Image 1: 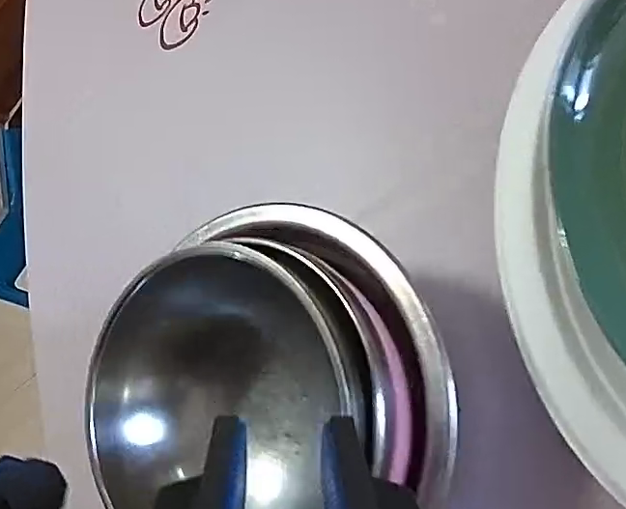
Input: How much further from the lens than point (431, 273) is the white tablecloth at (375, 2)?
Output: 4.6 cm.
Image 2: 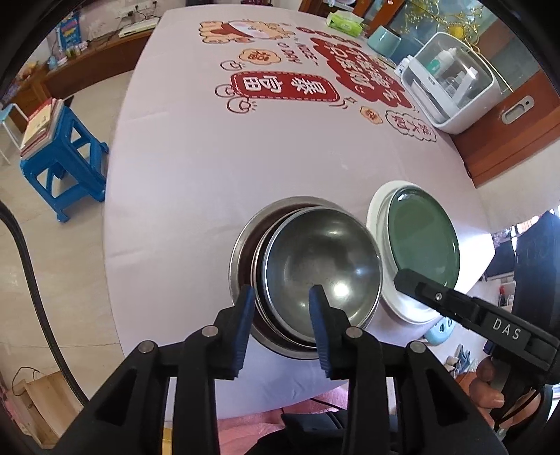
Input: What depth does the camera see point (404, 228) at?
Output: 26.3 cm.
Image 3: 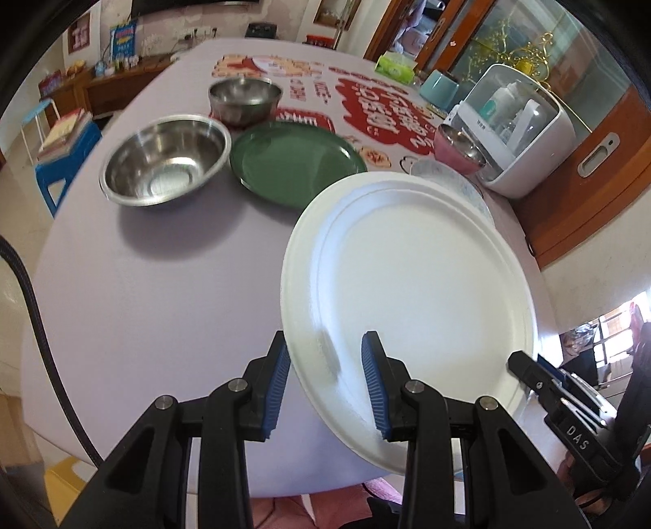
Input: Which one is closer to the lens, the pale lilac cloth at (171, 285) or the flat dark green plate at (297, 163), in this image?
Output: The pale lilac cloth.
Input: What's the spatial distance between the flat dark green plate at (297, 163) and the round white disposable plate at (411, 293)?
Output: 23.0 cm.
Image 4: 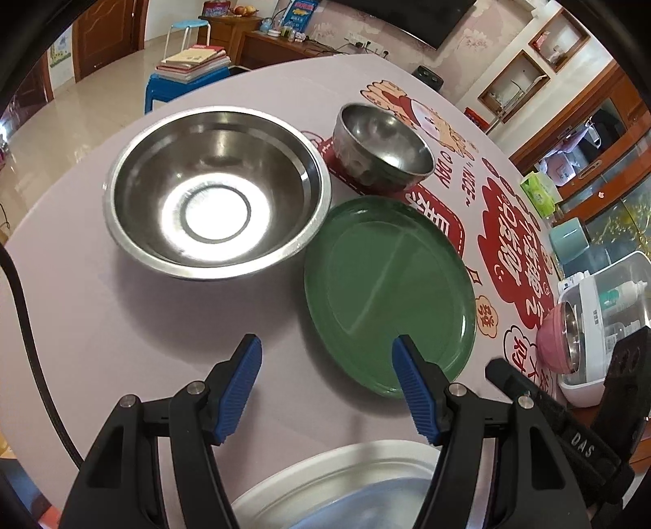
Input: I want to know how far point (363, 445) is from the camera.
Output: 13.6 cm.
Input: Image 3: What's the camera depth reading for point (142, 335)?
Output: 17.4 cm.
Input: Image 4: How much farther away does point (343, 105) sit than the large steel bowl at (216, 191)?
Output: 13.1 cm.
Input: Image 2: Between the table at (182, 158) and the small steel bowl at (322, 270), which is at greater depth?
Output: The table.
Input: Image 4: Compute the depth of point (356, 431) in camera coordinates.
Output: 15.5 cm.
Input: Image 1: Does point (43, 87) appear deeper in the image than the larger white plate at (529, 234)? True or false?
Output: True.
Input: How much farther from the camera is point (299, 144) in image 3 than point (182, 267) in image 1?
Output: 13.1 cm.
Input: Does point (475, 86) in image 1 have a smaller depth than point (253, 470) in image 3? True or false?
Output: False.
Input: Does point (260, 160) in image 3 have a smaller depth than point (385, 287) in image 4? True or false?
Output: False.
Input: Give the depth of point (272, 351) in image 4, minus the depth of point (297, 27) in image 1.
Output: -13.7 cm.
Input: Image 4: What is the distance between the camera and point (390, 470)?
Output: 14.7 cm.
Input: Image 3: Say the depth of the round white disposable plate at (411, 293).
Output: 16.7 cm.
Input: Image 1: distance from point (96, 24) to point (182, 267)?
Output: 34.0 cm.
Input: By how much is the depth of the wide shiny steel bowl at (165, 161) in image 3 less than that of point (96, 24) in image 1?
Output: 18.7 cm.
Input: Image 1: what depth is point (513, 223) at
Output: 18.8 cm.
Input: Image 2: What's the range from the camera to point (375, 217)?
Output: 26.6 cm.
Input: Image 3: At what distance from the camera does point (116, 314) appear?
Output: 17.1 cm.
